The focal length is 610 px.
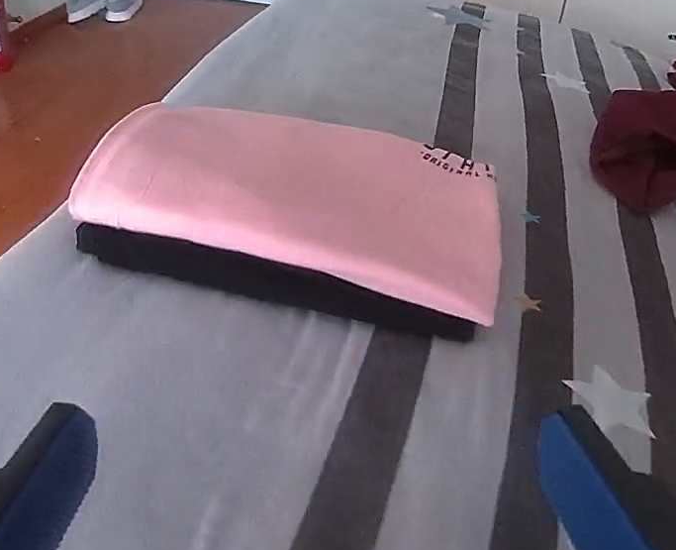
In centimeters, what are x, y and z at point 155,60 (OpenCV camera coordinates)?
(-57.7, -67.3, 178.5)

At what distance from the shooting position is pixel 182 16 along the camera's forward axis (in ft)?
6.902

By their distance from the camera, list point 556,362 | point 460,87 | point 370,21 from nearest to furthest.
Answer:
point 556,362
point 460,87
point 370,21

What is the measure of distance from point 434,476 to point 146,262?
25.0 cm

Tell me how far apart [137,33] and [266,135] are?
1.771m

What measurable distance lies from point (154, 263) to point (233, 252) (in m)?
0.061

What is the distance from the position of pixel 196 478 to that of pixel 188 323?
12.0 cm

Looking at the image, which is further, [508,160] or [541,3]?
[541,3]

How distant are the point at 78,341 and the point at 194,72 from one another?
0.428m

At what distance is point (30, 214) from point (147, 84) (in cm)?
64.6

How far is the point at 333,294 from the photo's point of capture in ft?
1.392

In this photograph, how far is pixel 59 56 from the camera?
69.98 inches

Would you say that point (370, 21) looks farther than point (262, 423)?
Yes

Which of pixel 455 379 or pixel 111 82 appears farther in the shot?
pixel 111 82

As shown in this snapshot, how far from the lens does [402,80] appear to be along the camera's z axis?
0.740 meters

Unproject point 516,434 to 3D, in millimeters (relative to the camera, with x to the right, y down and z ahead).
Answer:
(113, 102, 366)

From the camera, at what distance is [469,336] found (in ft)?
1.378

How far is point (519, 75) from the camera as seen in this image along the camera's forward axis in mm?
798

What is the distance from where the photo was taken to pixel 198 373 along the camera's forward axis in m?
0.382

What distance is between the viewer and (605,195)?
1.954 feet

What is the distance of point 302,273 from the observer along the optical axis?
1.383 ft

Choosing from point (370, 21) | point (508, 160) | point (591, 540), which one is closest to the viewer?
point (591, 540)

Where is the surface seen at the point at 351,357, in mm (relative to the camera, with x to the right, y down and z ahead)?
(9, 55, 407)
